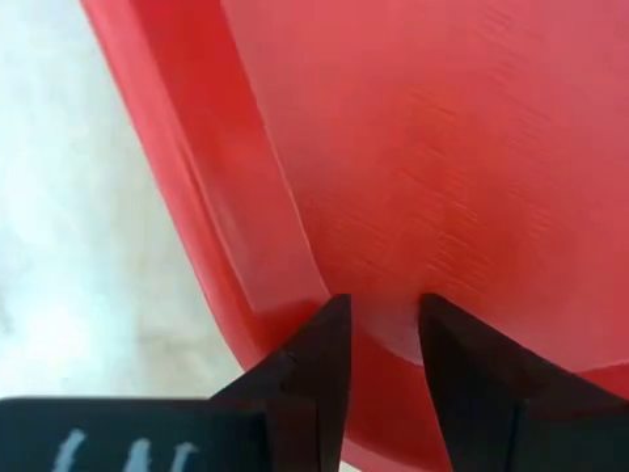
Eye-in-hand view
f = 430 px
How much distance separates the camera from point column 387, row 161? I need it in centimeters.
I'd estimate 10.6 centimeters.
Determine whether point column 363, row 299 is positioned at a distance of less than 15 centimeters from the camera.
yes
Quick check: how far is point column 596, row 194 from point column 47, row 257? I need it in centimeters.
About 14.9 centimeters, straight-line.
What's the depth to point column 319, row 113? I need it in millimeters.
Somewhere near 105 millimeters.
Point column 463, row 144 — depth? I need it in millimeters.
It's 102 millimeters away.
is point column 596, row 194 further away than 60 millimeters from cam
yes
